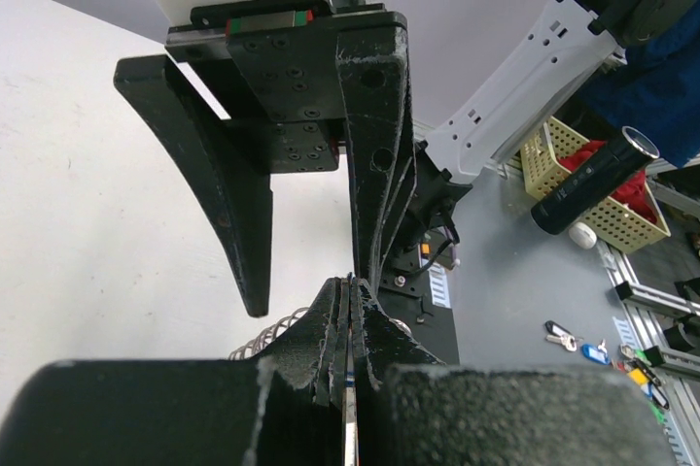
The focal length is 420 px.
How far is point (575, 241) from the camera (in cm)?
80.2
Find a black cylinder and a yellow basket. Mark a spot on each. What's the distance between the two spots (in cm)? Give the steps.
Black cylinder: at (628, 150), depth ≈ 64.4 cm
Yellow basket: at (616, 223), depth ≈ 81.9 cm
Difference across the image ≈ 14.0 cm
Depth difference = 81.9 - 64.4 = 17.5 cm
Straight-line distance = √(difference across the image² + depth difference²) = √(14.0² + 17.5²) = 22.4 cm
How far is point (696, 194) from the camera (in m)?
3.58
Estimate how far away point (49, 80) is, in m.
0.51
